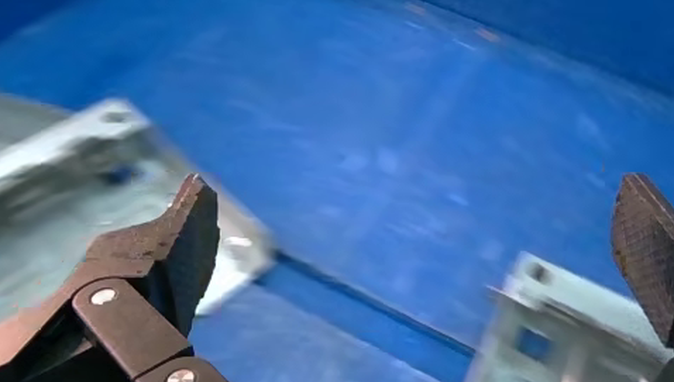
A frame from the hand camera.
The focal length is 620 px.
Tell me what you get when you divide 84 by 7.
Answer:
Dividing 84 by 7 gives 12.
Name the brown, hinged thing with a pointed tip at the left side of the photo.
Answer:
a gripper finger
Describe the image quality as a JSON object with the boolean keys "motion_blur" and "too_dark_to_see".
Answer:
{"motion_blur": true, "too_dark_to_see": false}
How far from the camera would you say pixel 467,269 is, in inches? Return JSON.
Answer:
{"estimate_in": 11.4}
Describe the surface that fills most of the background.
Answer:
a scuffed blue surface
